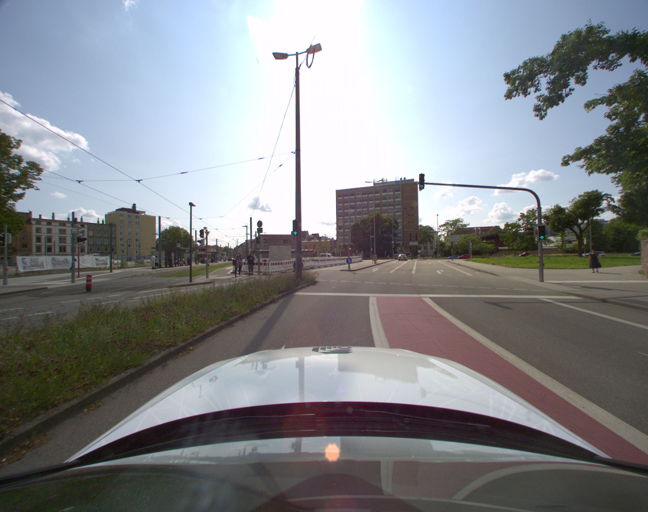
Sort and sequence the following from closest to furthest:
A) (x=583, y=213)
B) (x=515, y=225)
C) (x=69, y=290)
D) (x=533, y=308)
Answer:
(x=533, y=308) < (x=69, y=290) < (x=583, y=213) < (x=515, y=225)

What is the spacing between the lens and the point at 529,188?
13666 millimetres

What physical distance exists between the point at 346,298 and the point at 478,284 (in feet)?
26.9

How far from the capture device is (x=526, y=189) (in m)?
13.7

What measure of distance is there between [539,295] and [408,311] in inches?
251

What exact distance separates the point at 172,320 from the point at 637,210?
17.9m

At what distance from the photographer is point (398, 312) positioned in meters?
6.50

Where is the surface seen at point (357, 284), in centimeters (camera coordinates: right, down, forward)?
(146, 150, 1215)

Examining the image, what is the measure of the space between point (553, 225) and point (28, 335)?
59221 mm

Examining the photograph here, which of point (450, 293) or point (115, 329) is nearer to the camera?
point (115, 329)

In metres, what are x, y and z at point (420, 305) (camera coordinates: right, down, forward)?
(2.78, 1.51, 7.29)

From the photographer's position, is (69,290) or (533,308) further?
(69,290)

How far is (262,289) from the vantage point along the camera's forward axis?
7.36 meters

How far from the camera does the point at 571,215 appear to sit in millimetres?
39820

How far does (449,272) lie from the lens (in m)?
20.1

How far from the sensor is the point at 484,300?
319 inches

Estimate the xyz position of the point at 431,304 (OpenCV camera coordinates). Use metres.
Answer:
(3.17, 1.53, 7.45)

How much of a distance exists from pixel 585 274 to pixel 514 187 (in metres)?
8.36

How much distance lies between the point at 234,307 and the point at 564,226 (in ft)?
188

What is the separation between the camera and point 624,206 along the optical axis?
11324 millimetres

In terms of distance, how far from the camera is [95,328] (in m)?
3.29

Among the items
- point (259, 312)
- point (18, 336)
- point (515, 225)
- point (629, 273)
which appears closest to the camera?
point (18, 336)

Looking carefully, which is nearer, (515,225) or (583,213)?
(583,213)
